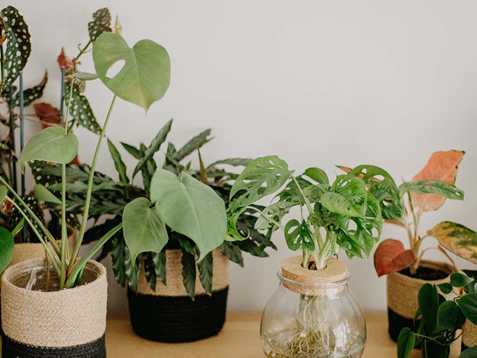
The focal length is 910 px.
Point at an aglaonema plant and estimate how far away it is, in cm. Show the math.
Pixel: (441, 232)
Endpoints: (416, 275), (436, 151)
Span in pixels = sqrt((436 - 416)^2 + (275 - 151)^2) = 126 px
Physical span: about 18.4 cm
Depth = focal length * physical span / span in pixels = 910 * 18.4 / 126 = 132.9 cm
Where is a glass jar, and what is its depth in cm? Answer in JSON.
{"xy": [312, 327], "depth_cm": 122.9}
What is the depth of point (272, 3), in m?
1.435
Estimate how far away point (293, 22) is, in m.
1.442
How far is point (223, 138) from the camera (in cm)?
147.5
